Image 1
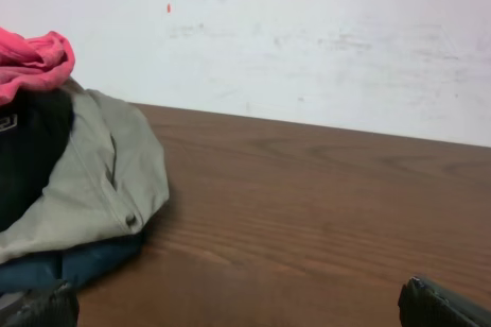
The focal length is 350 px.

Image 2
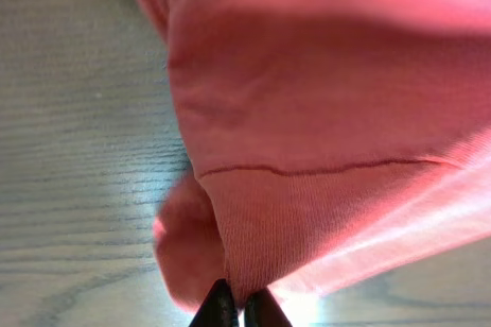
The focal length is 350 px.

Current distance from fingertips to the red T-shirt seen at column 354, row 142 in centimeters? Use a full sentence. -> Right now, the red T-shirt seen at column 354, row 142 is 10.2cm from the gripper tips.
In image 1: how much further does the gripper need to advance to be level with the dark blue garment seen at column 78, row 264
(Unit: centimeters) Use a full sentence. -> The remaining forward travel before the fingers are even with the dark blue garment seen at column 78, row 264 is 12.8cm.
